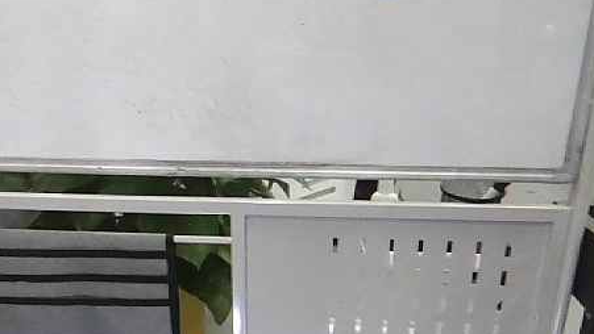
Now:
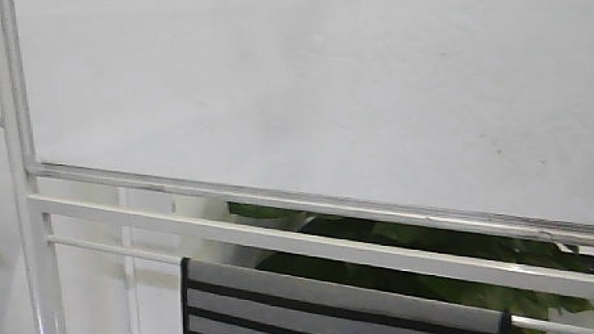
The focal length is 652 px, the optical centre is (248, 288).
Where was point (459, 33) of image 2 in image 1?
[92, 24]
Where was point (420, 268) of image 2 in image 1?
[101, 207]
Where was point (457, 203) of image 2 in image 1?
[118, 153]
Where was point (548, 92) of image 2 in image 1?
[162, 66]
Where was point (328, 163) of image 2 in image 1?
[14, 130]
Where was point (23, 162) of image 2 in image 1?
out of view
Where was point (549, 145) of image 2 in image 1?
[171, 105]
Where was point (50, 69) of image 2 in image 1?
out of view
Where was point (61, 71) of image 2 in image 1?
out of view
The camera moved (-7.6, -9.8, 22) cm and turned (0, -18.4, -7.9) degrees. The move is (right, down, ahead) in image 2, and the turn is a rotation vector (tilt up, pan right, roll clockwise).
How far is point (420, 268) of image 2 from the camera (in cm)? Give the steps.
Match in image 1: (101, 207)
Lens distortion: small
Corrected for the turn = (101, 207) rotated by (0, 18.4, 7.9) degrees = (325, 204)
Parallax in x = 325 - 420 = -95 px
Pixels from centre = 325 - 248 = 77 px
Depth = (focal length · move right - pixels from centre · move ahead) / parallax = (652 · (-7.6) - 77 · 22) / (-95) = (-4955.2 - 1694) / (-95) = -6649.2 / (-95) = 70.0 cm
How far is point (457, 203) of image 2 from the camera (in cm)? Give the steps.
Match in image 1: (118, 153)
Lens distortion: small
Corrected for the turn = (118, 153) rotated by (0, 18.4, 7.9) degrees = (349, 152)
Parallax in x = 349 - 457 = -108 px
Pixels from centre = 349 - 248 = 101 px
Depth = (focal length · move right - pixels from centre · move ahead) / parallax = (652 · (-7.6) - 101 · 22) / (-108) = (-4955.2 - 2222) / (-108) = -7177.2 / (-108) = 66.5 cm
